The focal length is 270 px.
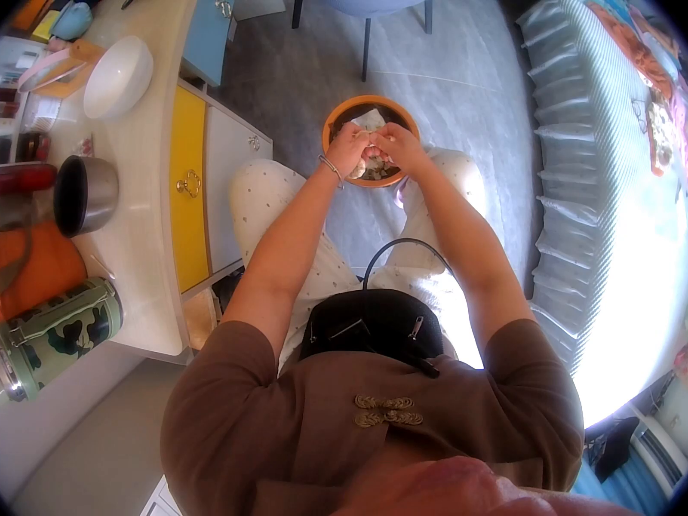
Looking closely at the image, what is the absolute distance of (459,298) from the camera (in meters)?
0.442

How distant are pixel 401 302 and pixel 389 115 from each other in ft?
1.851

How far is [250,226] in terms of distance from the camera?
16.74 inches

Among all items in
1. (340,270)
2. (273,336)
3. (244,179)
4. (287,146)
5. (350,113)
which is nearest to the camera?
(273,336)

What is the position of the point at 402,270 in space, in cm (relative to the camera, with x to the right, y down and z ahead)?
(10.3, 2.2, 45.9)

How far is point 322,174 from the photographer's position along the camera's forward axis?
41.2 cm

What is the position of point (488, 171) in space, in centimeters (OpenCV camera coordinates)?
(59.8, -36.0, 93.8)

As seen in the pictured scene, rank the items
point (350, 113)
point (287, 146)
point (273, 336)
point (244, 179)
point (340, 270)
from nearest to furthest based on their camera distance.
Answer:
point (273, 336) → point (244, 179) → point (340, 270) → point (350, 113) → point (287, 146)

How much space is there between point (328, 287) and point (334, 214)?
0.601 m

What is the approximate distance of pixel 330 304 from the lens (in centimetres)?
41.7

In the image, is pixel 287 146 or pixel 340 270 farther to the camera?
pixel 287 146

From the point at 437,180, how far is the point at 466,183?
76 mm

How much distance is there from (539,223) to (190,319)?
53.20 inches

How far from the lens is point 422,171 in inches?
16.13

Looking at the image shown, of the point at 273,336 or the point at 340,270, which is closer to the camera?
the point at 273,336

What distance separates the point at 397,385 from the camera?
0.762 feet

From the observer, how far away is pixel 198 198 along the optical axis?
40.7 cm

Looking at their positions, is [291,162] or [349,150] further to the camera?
[291,162]

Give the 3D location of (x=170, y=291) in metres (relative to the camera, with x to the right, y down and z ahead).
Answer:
(-0.217, 0.040, 0.279)

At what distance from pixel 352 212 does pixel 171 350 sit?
803 millimetres

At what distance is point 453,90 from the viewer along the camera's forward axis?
87.0 cm

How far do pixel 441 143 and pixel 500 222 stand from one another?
407 mm

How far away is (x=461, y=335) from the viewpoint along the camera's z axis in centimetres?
45.5
